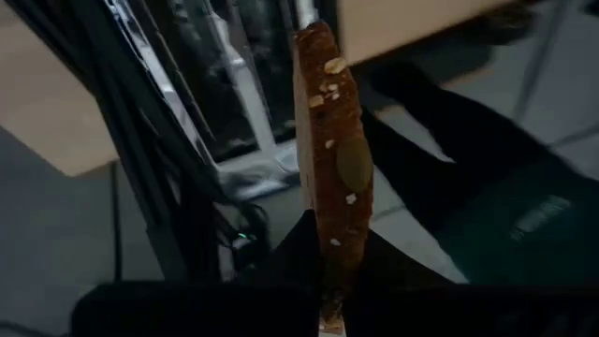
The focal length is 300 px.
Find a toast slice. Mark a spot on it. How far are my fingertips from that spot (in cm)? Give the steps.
Where the fingertips would meet: pixel (329, 224), depth: about 11.0 cm
Toast slice: pixel (333, 153), depth: about 6.8 cm
Ahead = object depth - fingertip depth = 6.8 - 11.0 = -4.2 cm
Right of the fingertips: about -0.3 cm
Down from the fingertips: about -2.3 cm
Distance = sqrt(ahead^2 + right^2 + down^2) = sqrt((-4.2)^2 + (-0.3)^2 + (-2.3)^2) = 4.8 cm
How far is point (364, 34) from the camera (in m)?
0.391
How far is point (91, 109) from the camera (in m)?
0.357
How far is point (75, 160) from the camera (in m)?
0.401
